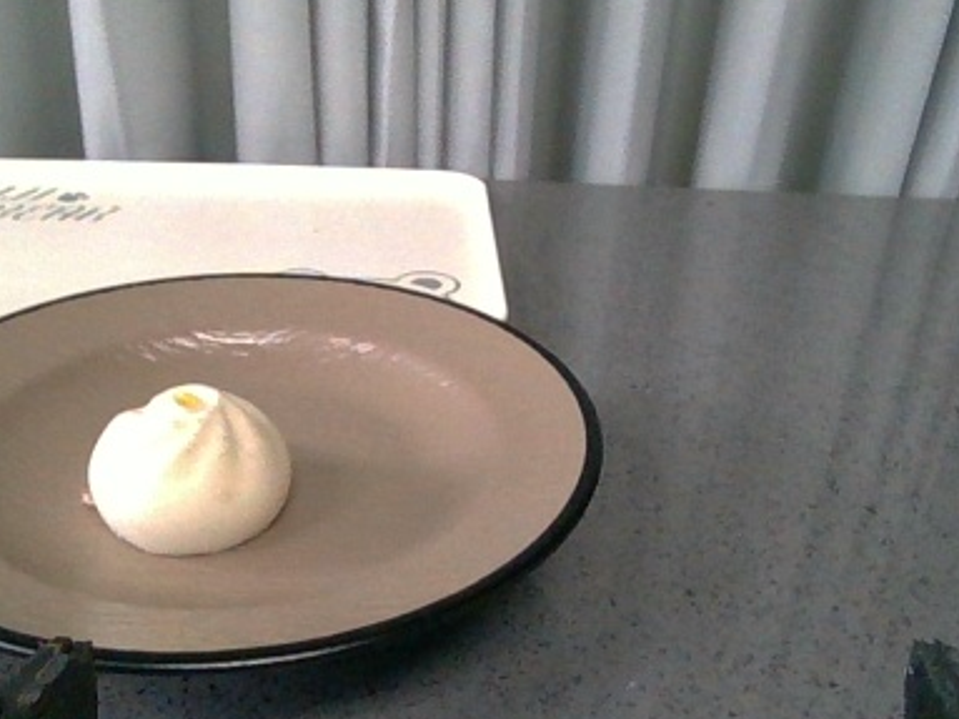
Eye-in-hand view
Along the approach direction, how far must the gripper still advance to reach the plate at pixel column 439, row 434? about 22.1 cm
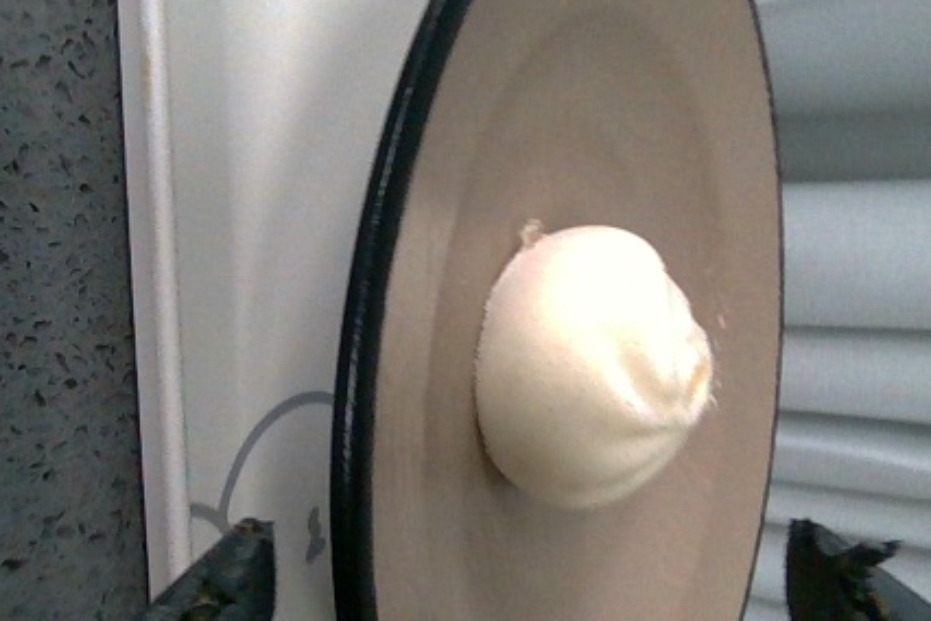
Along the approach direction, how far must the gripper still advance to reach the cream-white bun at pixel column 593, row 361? about 6.3 cm
